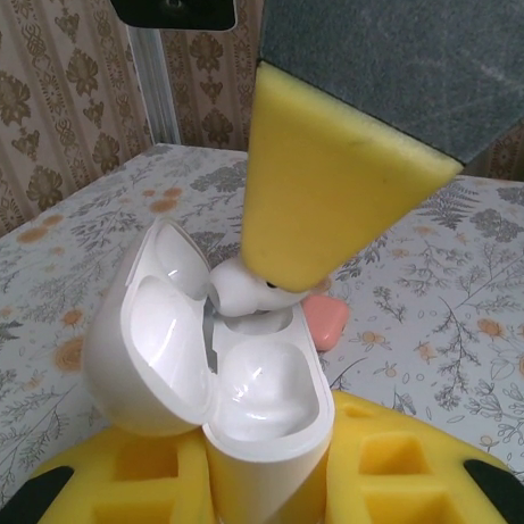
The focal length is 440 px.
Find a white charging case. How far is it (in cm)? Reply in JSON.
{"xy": [264, 409], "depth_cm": 7.3}
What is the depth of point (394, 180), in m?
0.063
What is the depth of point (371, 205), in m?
0.068
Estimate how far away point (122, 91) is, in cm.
78.9
